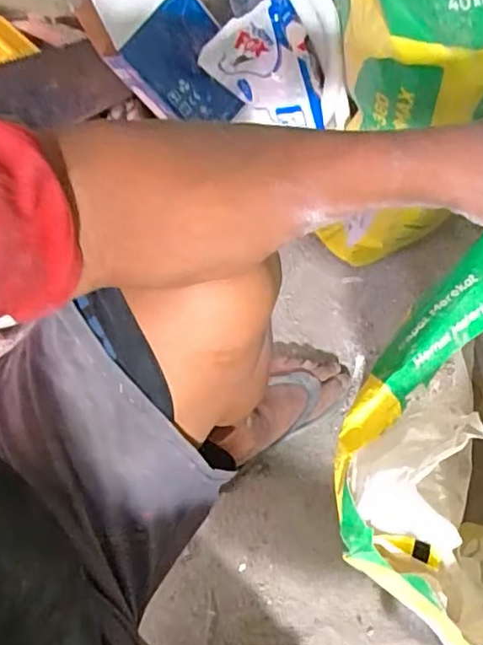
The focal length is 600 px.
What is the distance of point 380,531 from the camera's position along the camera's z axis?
0.327 m

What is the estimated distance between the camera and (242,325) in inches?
16.24

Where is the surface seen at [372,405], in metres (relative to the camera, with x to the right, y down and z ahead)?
(0.085, 0.054, 0.366)

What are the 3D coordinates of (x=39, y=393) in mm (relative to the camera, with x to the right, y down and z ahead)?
(-128, 52, 435)

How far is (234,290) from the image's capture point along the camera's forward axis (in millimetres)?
396

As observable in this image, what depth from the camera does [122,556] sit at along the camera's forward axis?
466 millimetres

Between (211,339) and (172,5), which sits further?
(172,5)

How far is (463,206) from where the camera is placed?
14.08 inches

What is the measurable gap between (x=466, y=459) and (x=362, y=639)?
1.313 feet

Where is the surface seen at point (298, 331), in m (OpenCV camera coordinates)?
(0.088, 0.018, 0.842)

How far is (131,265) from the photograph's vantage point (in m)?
0.356

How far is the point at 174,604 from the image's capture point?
744 mm

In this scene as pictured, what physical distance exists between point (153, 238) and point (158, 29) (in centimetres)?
43.3

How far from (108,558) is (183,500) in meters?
0.068

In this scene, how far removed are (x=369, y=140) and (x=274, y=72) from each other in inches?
14.54

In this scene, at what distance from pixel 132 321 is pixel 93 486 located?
0.121 meters

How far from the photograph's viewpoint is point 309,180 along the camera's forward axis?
349 millimetres

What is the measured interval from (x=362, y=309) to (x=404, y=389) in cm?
48.0

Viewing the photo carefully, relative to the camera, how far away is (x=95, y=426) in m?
0.416
